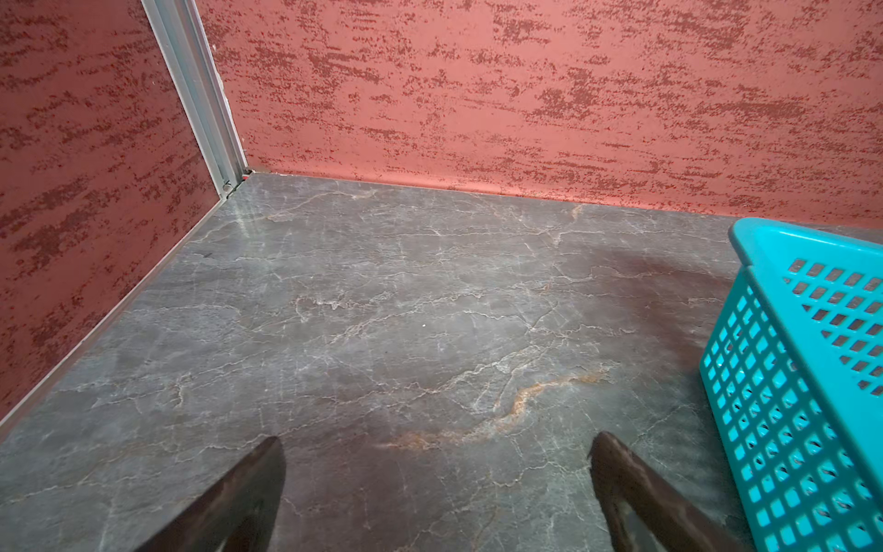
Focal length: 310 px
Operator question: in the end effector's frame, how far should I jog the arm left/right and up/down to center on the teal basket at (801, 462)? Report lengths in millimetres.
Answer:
right: 177 and down: 57
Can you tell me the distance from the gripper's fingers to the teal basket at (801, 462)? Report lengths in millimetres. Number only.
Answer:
189
